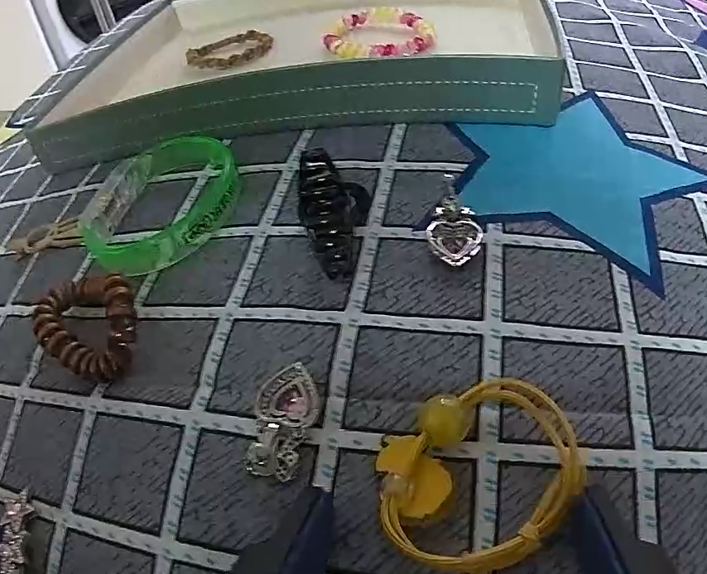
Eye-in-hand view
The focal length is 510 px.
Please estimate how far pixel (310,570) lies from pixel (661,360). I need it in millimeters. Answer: approximately 114 millimeters
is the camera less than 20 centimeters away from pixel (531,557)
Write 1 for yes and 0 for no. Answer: 1
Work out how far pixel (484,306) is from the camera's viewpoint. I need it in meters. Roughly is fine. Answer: approximately 0.15 meters
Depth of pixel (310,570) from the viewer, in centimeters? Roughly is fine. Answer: approximately 9 centimeters
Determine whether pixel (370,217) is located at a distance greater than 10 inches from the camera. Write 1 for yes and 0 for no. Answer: 0
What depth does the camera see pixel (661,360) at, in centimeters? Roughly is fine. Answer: approximately 13 centimeters
